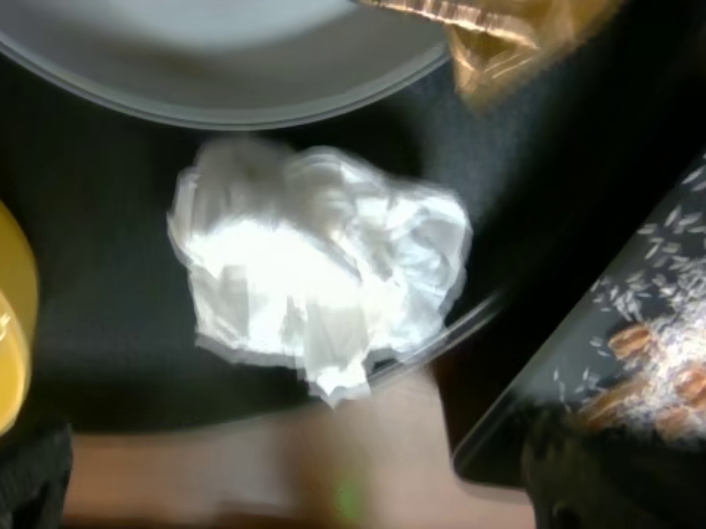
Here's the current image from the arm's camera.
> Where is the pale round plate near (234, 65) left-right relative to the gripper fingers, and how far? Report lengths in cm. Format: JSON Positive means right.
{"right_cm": -1.8}
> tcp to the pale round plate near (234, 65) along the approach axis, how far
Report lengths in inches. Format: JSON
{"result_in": 3.3}
